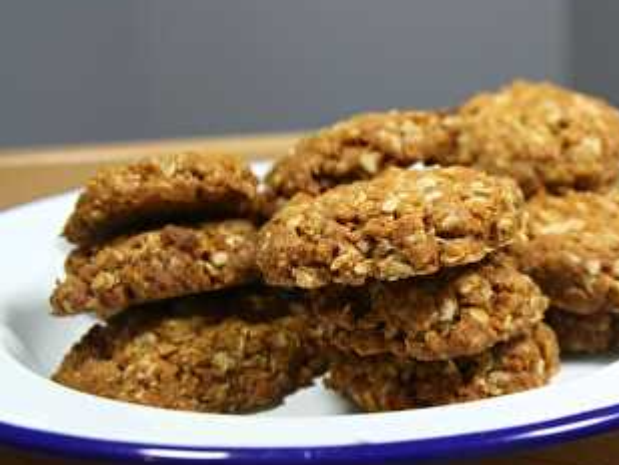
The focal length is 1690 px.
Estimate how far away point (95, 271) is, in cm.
41.9
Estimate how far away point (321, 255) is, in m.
0.38
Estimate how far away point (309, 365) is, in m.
0.44
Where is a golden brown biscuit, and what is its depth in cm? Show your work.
Location: (199, 353)
Endpoints: (59, 367), (315, 343)
Size in the image = sqrt((315 - 59)**2 + (367 - 343)**2) = 257 px
True size ~ 6.6 cm
Depth = focal length * true size / size in the image = 1690 * 6.6 / 257 = 43.4 cm
